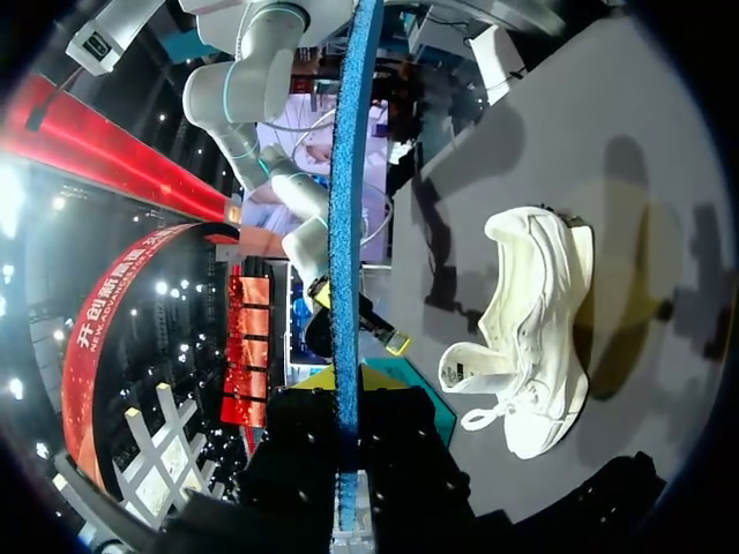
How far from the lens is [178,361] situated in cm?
464.7

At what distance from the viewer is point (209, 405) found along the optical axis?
218.58 inches

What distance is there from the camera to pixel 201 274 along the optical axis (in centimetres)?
568.9

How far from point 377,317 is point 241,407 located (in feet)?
26.16

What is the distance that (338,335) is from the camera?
0.07m

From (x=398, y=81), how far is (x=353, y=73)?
3.85 metres

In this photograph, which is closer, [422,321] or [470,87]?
[422,321]

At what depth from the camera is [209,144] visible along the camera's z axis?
5.25 m

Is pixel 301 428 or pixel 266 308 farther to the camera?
pixel 266 308

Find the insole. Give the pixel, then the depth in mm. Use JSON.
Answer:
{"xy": [344, 231], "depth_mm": 64}

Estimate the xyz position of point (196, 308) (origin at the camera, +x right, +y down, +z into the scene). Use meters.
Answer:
(-4.402, 0.912, 5.525)

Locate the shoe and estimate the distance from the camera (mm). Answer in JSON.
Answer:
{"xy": [527, 334], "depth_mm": 165}

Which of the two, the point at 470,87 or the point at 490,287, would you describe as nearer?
the point at 490,287

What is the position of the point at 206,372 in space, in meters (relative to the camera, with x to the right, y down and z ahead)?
(-4.487, 2.843, 5.720)

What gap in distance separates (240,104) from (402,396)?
42.8cm

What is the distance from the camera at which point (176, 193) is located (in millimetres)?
3823

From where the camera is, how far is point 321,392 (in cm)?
8.6

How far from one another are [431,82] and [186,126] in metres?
5.73

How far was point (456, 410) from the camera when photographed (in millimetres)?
424
